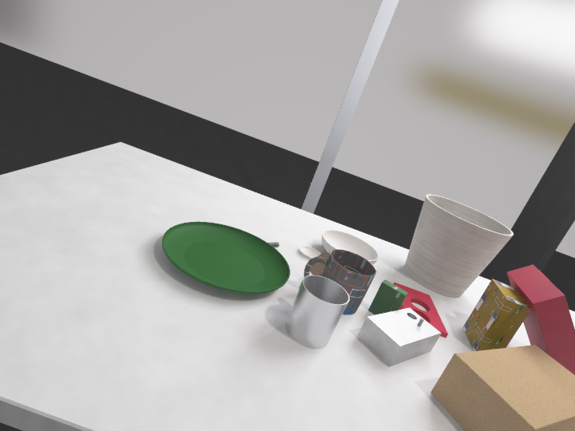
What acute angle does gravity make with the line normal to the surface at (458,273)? 81 deg
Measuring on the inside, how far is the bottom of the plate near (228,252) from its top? 0.020 m
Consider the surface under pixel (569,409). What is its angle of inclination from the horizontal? 0 deg
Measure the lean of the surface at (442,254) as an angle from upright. 9 deg
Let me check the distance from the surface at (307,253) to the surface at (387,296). 0.214 m
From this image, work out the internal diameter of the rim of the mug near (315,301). 0.068 m
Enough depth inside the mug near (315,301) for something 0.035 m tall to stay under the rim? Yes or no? yes
